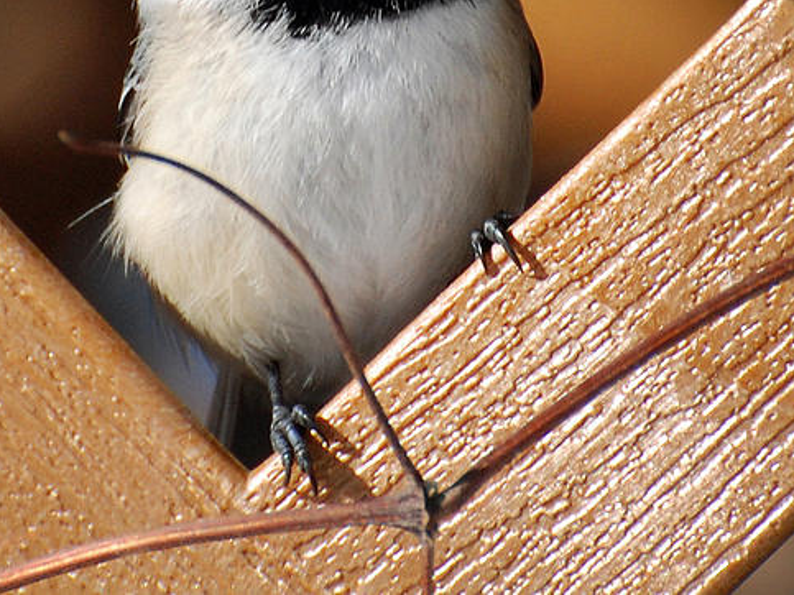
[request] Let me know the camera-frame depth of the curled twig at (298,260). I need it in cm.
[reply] 20.4 cm
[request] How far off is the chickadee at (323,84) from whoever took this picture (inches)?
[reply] 10.6 in
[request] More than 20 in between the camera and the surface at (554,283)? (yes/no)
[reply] No
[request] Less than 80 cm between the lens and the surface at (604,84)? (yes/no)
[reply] Yes
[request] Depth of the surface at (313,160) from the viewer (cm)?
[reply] 27.1 cm
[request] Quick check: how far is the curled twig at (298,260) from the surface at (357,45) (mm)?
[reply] 68 mm
